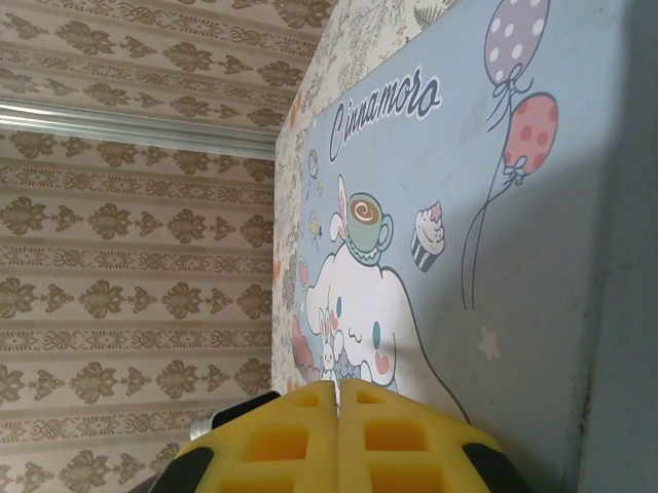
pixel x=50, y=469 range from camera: 639mm
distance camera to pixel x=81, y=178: 730mm
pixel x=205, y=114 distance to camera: 750mm
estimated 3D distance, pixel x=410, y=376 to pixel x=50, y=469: 790mm
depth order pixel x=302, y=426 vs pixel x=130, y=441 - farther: pixel x=130, y=441
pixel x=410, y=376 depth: 98mm
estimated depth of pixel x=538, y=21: 66mm
